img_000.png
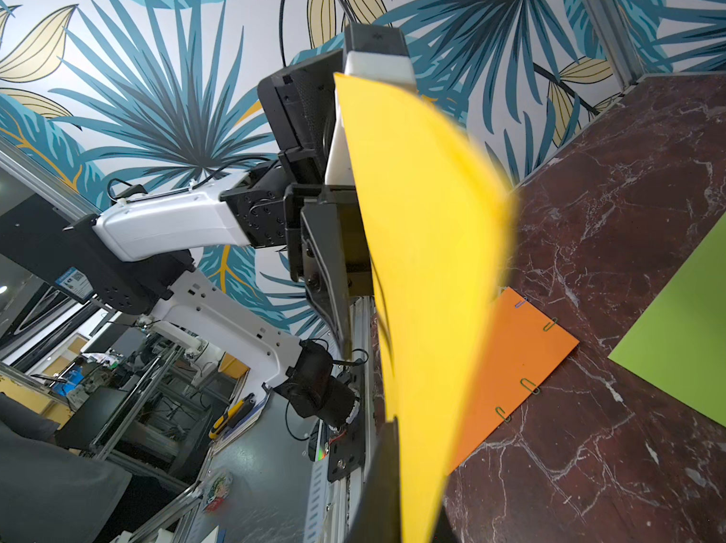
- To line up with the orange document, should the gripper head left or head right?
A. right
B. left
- A.
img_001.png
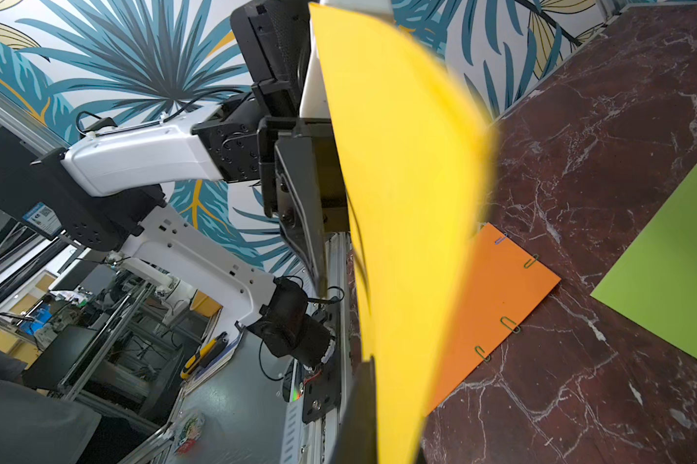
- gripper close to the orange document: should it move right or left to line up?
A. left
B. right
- B.
